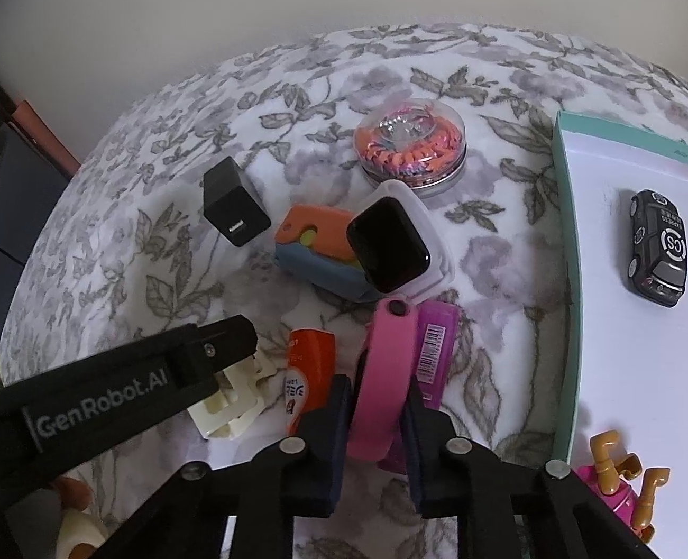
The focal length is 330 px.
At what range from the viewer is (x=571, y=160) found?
16.7 cm

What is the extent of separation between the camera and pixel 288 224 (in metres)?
0.185

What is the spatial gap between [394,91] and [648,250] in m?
0.231

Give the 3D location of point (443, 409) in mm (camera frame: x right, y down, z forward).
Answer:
(45, 59, 134)

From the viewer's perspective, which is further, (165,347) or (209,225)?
(209,225)

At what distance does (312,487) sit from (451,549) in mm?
96

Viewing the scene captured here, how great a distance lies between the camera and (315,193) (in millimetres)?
219

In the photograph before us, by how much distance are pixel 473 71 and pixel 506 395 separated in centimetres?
27.3

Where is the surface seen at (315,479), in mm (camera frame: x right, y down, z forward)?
(-8, 48, 68)

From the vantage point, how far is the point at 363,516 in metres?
0.121

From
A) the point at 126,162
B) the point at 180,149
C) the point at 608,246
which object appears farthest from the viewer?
the point at 126,162

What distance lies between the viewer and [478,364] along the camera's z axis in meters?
0.138

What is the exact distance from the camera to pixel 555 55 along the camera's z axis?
0.227m

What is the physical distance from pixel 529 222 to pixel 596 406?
0.347 ft

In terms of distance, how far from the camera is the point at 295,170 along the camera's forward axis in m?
0.236

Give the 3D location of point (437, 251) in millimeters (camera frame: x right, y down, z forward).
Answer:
(38, -12, 131)

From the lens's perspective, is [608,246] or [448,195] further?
[448,195]

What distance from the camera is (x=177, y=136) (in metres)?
0.361

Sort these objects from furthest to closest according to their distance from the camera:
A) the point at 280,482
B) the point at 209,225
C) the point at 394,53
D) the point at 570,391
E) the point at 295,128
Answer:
the point at 394,53
the point at 295,128
the point at 209,225
the point at 570,391
the point at 280,482

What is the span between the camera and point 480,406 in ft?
0.424

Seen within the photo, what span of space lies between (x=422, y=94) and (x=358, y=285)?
0.614 ft

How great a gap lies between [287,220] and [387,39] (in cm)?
29.9
